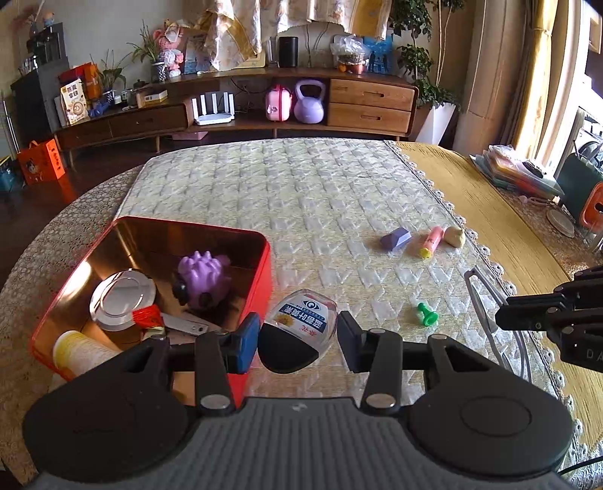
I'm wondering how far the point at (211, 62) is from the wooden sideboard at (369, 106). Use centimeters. 100.2 cm
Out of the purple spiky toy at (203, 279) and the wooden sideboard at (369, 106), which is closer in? the purple spiky toy
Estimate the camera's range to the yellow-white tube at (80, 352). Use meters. 0.162 m
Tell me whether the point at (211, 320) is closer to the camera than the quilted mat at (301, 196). yes
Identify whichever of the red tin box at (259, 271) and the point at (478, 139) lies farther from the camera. the point at (478, 139)
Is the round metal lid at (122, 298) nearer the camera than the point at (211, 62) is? yes
